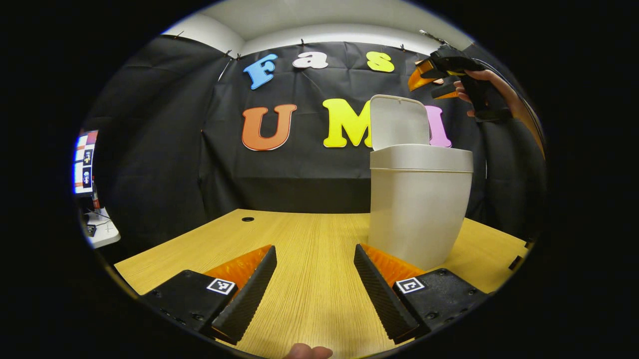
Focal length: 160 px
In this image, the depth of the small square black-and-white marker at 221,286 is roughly 6.1 cm.
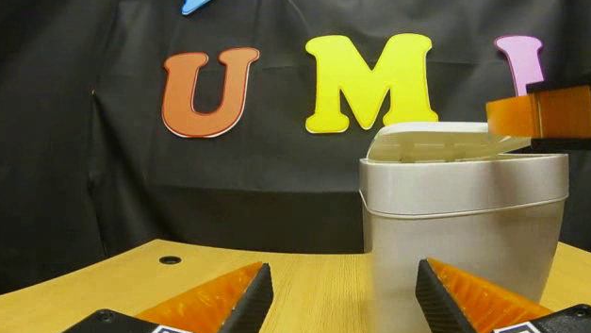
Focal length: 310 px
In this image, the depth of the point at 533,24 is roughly 59.9 cm.
